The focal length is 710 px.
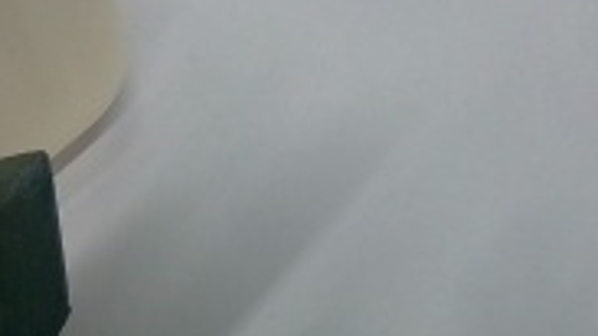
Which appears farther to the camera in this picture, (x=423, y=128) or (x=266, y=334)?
(x=423, y=128)

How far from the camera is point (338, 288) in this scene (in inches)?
5.57

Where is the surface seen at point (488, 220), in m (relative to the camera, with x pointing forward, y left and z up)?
(0.151, -0.040, -0.011)

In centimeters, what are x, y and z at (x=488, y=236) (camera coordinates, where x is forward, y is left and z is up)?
(14.8, -4.0, -1.5)

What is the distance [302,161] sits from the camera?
0.161 m

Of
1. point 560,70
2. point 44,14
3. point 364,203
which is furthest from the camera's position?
point 560,70

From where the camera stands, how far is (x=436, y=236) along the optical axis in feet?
0.488

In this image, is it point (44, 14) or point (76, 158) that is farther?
point (76, 158)

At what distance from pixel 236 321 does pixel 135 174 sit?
4.4 centimetres

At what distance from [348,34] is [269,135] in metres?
0.039

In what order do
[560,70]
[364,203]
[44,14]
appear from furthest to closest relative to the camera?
1. [560,70]
2. [364,203]
3. [44,14]

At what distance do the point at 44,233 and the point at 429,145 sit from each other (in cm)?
9.5

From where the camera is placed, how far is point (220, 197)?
156 mm

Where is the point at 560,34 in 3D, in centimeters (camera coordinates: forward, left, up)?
(18.5, -6.7, 3.4)

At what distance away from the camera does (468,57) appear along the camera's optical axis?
18.1 centimetres

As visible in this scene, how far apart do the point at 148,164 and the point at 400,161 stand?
2.24 inches

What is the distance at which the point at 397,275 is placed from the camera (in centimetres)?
14.3

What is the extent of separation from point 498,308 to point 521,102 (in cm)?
5.6

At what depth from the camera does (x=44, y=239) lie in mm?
96

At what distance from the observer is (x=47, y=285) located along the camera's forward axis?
97mm

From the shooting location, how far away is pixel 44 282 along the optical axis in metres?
0.096

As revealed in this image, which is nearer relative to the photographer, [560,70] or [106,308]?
[106,308]

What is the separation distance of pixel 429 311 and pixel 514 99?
6.2 centimetres
